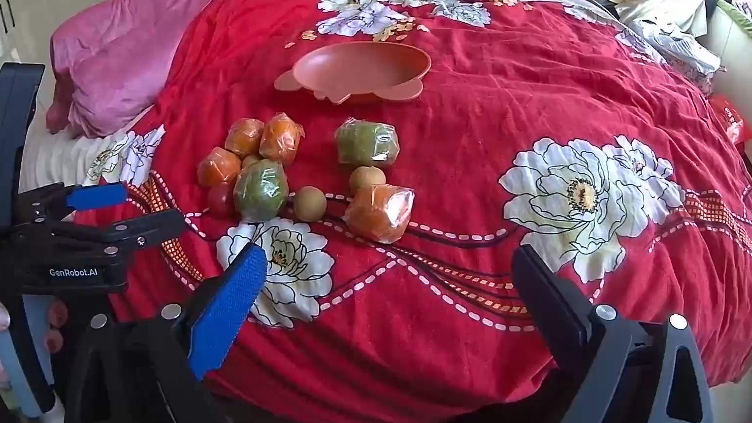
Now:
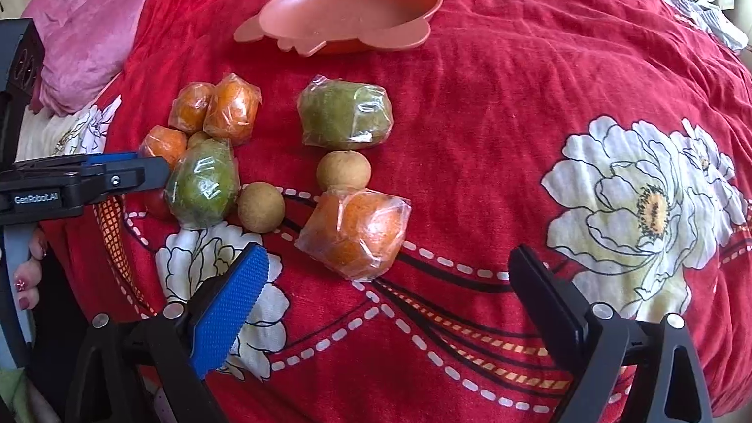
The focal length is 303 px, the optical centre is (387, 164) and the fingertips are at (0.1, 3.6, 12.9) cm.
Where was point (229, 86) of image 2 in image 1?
[281, 122]
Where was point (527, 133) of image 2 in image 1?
[489, 153]
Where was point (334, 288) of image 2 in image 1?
[365, 250]
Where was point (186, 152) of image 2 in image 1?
[245, 168]
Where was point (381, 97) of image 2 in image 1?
[392, 132]
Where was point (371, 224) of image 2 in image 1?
[391, 202]
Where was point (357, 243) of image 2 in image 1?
[384, 211]
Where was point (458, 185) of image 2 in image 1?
[443, 187]
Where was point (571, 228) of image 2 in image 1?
[519, 207]
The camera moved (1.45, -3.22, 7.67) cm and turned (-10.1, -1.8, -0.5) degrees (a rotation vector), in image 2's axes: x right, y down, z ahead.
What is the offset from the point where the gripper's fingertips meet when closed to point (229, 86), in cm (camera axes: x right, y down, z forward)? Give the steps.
Match in image 1: (281, 122)
Lens distortion: too large to triangulate
Estimated depth ≈ 16.6 cm
Right of the camera ≈ -9.9 cm
Down from the camera ≈ -4.9 cm
Offset = (right, down, depth) - fingertips = (-9.9, -4.9, 16.6) - (0.1, 3.6, 12.9) = (-10.0, -8.5, 3.7) cm
Between the fingers? no
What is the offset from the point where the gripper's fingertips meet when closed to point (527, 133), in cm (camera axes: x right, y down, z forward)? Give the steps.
Match in image 1: (489, 153)
Lens distortion: too large to triangulate
Estimated depth ≈ 14.6 cm
Right of the camera ≈ 7.3 cm
Down from the camera ≈ -1.6 cm
Offset = (right, down, depth) - fingertips = (7.3, -1.6, 14.6) - (0.1, 3.6, 12.9) = (7.2, -5.2, 1.7) cm
Between the fingers? no
